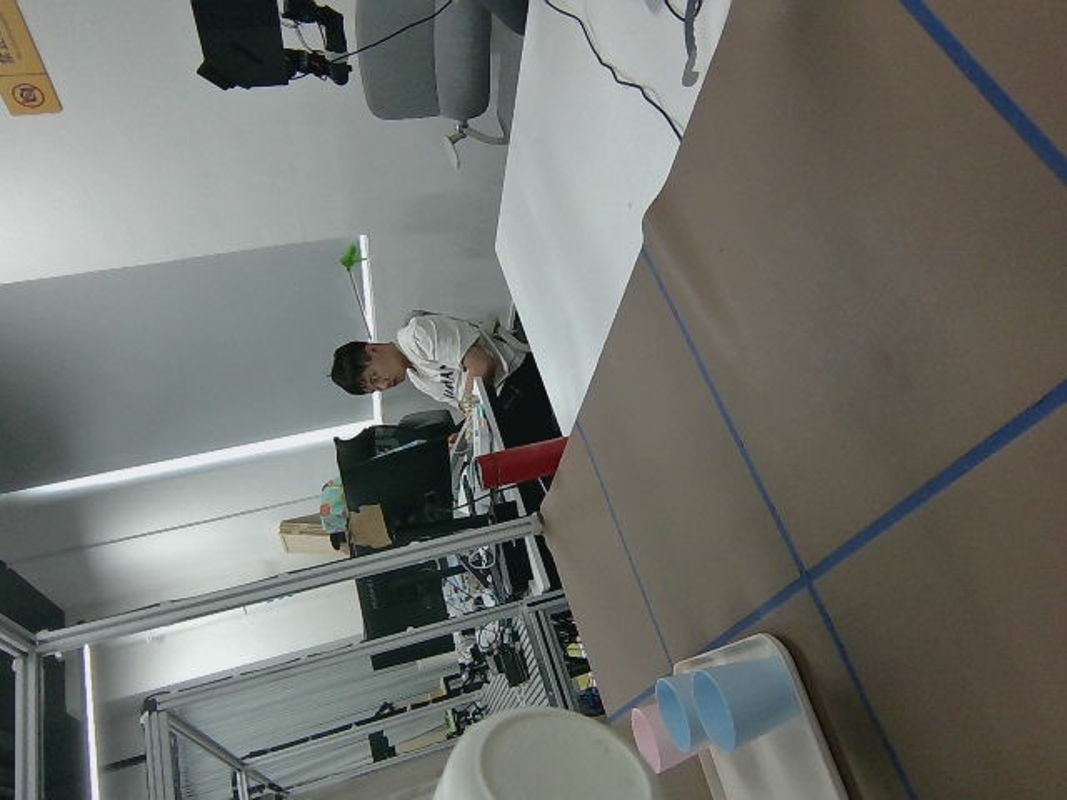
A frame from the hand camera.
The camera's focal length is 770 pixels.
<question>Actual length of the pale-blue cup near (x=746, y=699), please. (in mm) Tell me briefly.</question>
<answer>Measured end to end, the pale-blue cup near (x=746, y=699) is approximately 102mm.</answer>
